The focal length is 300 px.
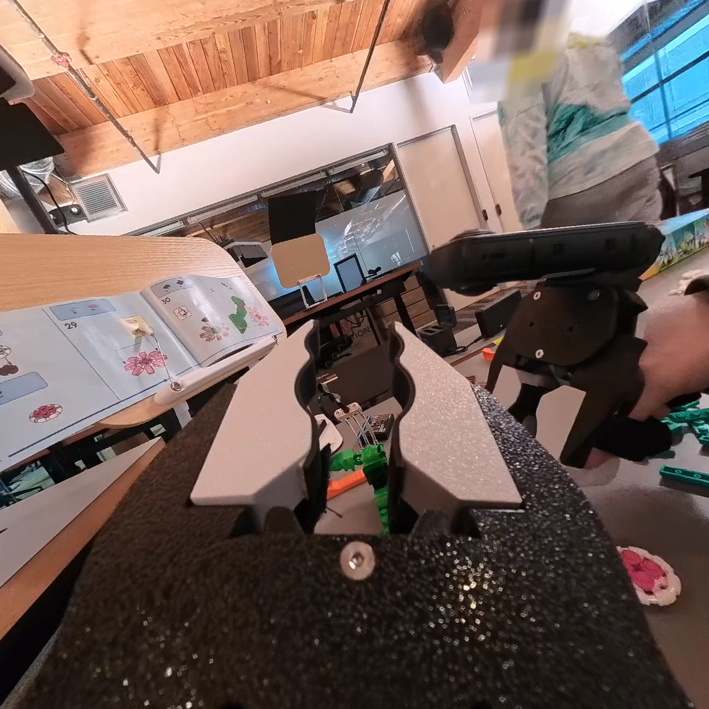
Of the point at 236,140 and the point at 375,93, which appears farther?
the point at 375,93

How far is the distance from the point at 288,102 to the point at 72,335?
4331 millimetres

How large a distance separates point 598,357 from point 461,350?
1.384ft

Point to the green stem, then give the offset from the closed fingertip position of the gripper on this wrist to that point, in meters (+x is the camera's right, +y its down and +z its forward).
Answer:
(372,464), offset (0.016, 0.113, 0.113)

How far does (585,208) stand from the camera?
3.215ft

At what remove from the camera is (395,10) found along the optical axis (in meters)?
3.231

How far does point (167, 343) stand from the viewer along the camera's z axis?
1.196ft

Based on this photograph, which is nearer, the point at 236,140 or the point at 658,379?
the point at 658,379

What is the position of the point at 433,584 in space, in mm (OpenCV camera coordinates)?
(12, 36, 47)

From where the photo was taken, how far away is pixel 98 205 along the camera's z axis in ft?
10.451

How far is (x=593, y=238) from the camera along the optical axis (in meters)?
0.150

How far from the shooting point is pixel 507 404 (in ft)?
0.672

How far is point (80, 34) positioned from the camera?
2.018m

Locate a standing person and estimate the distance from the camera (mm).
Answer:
[575,153], 864 mm

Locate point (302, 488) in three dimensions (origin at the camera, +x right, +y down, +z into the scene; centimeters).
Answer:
(-1.2, 3.2, 7.1)

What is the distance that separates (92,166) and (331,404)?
4.225 meters

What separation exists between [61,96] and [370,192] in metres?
3.120

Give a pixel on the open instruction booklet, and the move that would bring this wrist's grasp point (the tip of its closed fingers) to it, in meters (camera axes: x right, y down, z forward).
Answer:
[134,345], offset (-0.247, 0.005, 0.182)

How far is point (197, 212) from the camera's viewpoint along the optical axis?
3491mm

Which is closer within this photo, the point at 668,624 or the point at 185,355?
the point at 668,624
